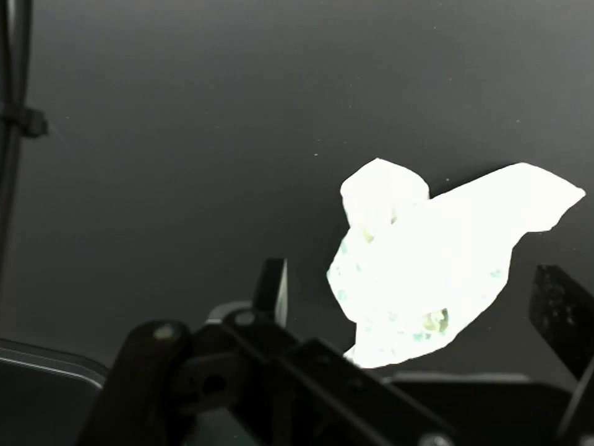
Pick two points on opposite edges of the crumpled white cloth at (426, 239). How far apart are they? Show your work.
True size ≈ 17.0 cm
Edge pixels: (351, 175), (495, 299)
Size in pixels = sqrt((495 - 351)^2 + (299 - 175)^2) = 190 px
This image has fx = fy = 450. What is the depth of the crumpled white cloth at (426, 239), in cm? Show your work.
Depth = focal length * true size / size in pixels = 450 * 17.0 / 190 = 40.3 cm
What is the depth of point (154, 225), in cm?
45.4
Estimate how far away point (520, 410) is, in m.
0.087
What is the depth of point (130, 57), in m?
0.399
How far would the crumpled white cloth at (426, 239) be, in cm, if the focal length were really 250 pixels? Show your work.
Depth = focal length * true size / size in pixels = 250 * 17.0 / 190 = 22.4 cm
